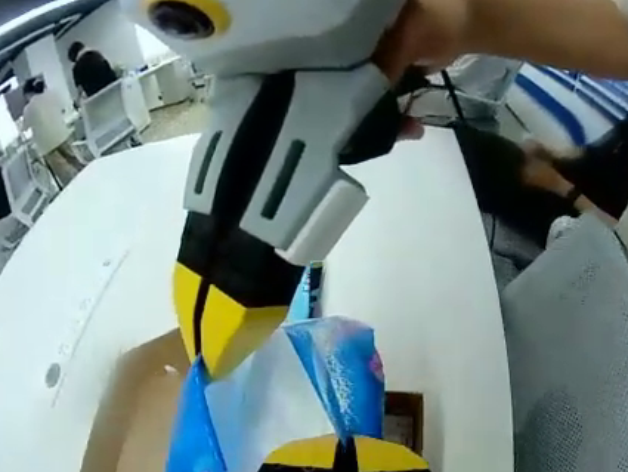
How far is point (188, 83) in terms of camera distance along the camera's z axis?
12.833 ft

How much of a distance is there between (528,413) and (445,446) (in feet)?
0.35

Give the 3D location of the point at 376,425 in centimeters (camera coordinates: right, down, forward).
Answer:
(2.5, 8.0, 11.3)

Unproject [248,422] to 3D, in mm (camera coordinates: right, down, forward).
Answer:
(-29, 74, 109)

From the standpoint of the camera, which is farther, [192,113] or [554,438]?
[192,113]

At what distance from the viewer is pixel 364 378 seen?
120mm

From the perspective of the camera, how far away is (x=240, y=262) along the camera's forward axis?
0.10m

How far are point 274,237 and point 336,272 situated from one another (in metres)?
0.29

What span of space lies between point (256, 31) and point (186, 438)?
153 millimetres

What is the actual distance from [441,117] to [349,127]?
5.607 feet

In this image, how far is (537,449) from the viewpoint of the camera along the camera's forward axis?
19.2cm

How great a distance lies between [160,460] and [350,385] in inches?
8.94

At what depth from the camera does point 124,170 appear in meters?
0.74

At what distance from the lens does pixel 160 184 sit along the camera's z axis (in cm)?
62.7

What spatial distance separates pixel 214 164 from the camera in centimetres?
11.7

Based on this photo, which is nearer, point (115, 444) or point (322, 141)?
point (322, 141)

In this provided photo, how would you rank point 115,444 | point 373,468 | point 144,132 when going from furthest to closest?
point 144,132, point 115,444, point 373,468

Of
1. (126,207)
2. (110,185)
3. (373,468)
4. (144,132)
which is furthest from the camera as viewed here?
(144,132)

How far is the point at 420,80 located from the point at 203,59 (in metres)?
0.12

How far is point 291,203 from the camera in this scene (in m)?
0.09

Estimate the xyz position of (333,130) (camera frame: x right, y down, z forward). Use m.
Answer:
(0.005, -0.031, 0.089)

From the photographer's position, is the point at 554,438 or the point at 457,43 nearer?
the point at 457,43

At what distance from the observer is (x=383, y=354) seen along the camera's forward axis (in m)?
0.29
